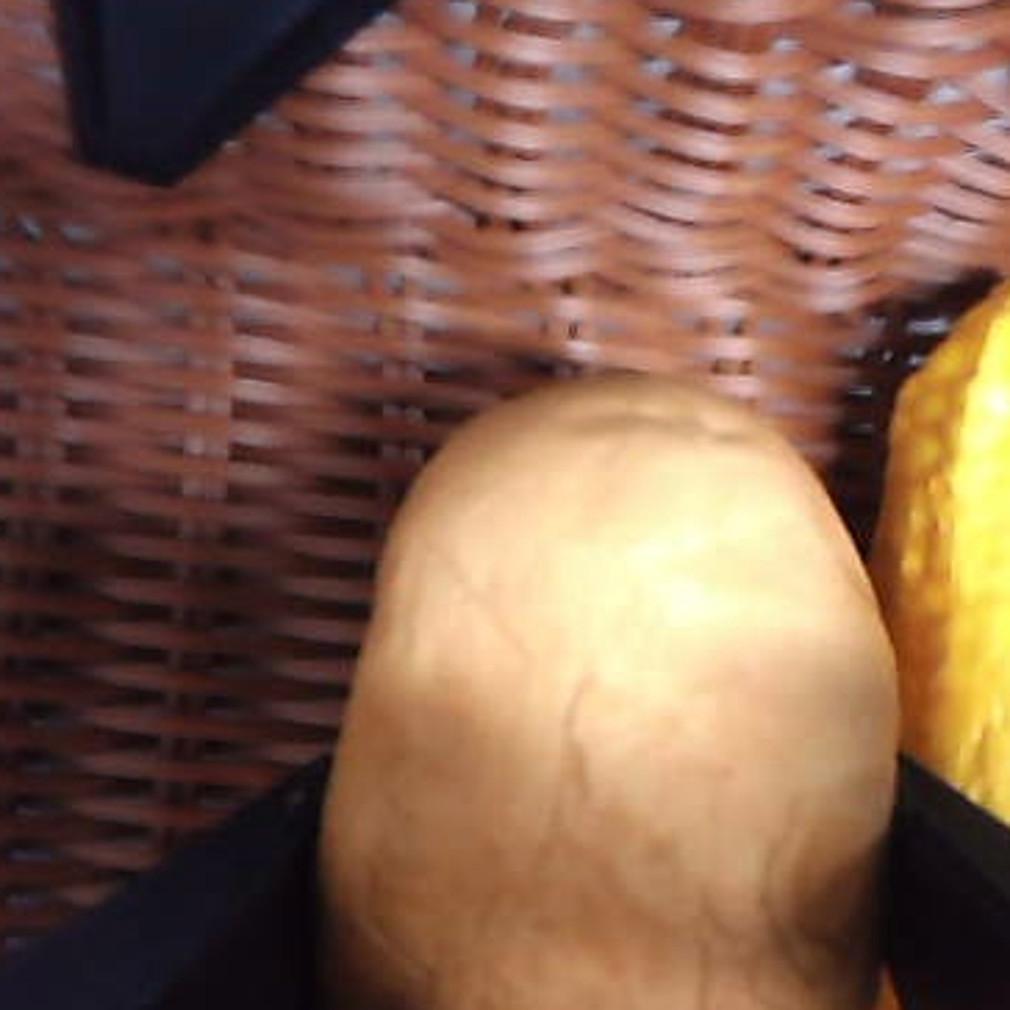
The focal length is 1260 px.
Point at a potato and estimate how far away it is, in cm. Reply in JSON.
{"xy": [606, 814], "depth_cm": 9.7}
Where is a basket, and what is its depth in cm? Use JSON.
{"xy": [29, 484], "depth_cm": 17.3}
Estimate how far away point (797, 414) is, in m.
0.190
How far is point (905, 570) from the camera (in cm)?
15.7
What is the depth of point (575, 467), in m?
0.105
